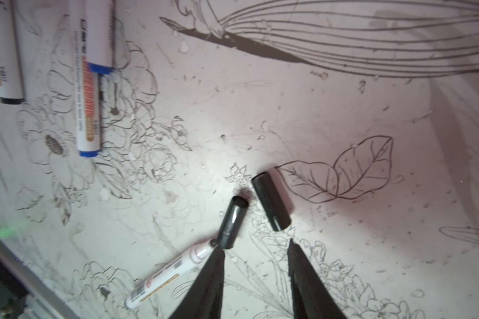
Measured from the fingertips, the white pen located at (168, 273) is 11 centimetres away.
